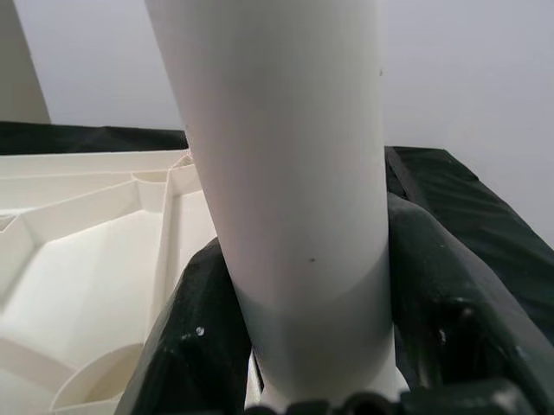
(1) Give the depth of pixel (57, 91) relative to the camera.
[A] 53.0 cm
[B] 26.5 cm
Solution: A
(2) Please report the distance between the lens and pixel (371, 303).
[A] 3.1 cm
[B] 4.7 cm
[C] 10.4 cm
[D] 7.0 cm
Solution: D
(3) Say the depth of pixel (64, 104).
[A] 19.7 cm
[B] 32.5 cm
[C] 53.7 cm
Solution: C
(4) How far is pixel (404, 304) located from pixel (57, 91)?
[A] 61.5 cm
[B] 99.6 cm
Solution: A
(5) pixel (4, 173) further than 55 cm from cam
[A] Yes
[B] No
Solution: B
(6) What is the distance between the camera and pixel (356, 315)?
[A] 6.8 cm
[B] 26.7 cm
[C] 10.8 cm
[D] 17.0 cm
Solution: A
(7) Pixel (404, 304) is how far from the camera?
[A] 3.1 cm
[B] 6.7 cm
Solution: B
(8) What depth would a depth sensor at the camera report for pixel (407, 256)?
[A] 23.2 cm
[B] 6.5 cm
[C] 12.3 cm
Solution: B
